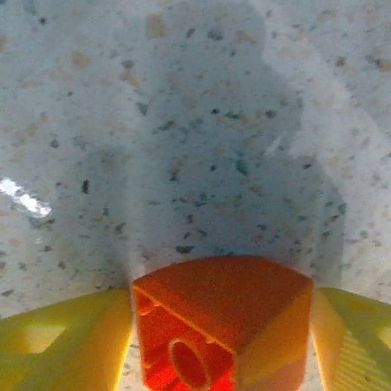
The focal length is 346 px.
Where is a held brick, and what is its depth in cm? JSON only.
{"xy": [220, 316], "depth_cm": 7.2}
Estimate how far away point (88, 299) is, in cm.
8.1
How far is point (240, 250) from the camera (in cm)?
8.9
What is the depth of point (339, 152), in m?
0.082
